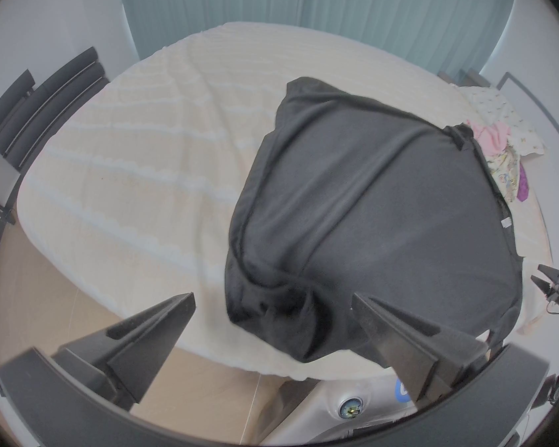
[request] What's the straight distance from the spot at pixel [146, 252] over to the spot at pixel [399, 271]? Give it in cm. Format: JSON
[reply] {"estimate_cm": 24.8}
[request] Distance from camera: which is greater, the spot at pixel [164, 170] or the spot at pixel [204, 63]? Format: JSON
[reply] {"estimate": "spot at pixel [204, 63]"}
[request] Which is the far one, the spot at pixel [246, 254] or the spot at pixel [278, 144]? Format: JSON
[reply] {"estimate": "spot at pixel [278, 144]"}
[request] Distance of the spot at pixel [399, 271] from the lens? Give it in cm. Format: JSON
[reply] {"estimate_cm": 15.1}
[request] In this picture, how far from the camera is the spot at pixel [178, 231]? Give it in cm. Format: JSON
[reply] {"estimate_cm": 14.9}
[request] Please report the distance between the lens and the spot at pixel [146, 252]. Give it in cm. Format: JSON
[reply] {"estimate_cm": 13.8}
